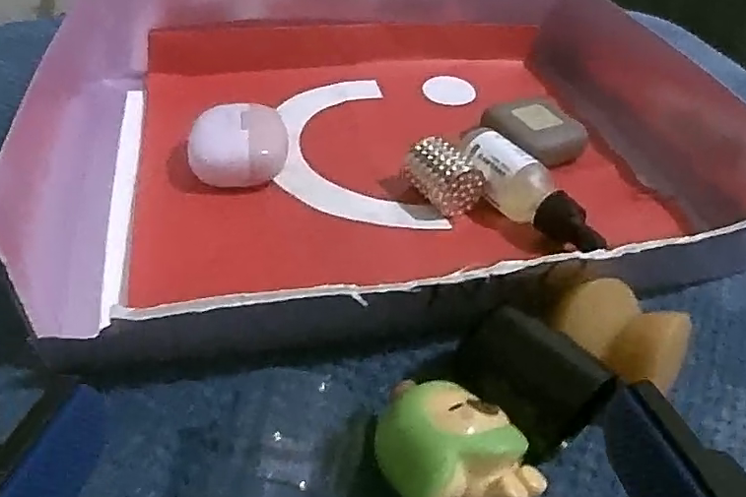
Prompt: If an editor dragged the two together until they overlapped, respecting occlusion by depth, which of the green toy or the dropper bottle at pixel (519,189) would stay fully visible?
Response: the green toy

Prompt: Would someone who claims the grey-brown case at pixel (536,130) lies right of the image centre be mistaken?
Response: no

